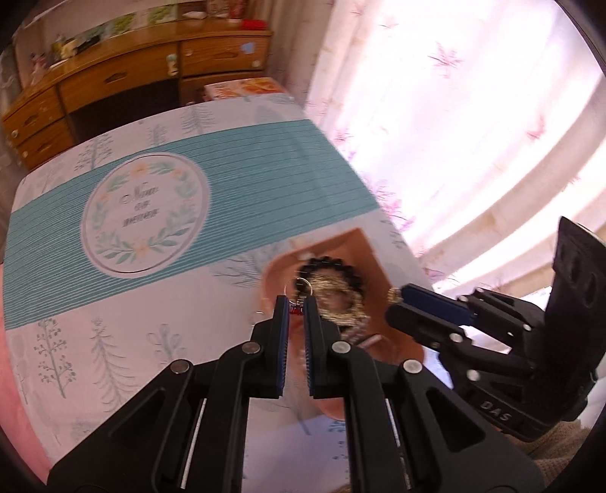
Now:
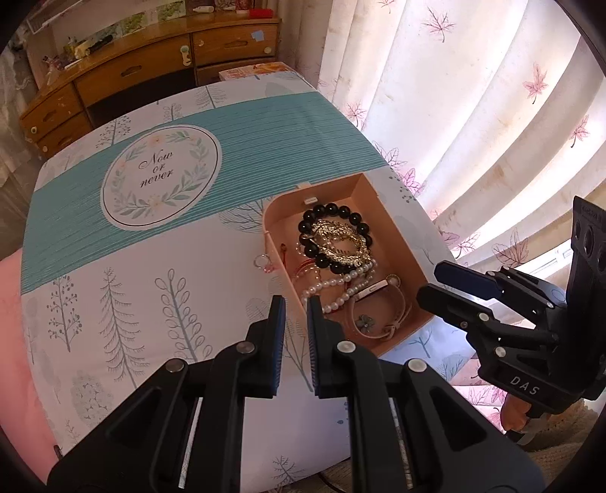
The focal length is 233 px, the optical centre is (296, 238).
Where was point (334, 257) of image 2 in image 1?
[330, 317]
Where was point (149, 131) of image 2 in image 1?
[131, 157]
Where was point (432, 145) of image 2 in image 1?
[423, 181]
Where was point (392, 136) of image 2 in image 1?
[381, 168]
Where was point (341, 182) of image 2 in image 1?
[337, 237]
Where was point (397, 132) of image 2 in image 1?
[388, 164]
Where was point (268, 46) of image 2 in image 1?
[257, 60]
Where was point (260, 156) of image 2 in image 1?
[250, 198]
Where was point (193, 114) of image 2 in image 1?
[178, 141]
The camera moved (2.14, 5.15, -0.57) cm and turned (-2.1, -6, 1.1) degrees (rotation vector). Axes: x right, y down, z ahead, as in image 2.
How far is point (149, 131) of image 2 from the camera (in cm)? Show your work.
Match in image 1: (131, 157)
Lens distortion: too large to triangulate
Depth ≈ 32.1 cm
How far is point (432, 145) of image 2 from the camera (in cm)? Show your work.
Match in image 1: (423, 181)
Lens distortion: too large to triangulate
Depth ≈ 37.8 cm
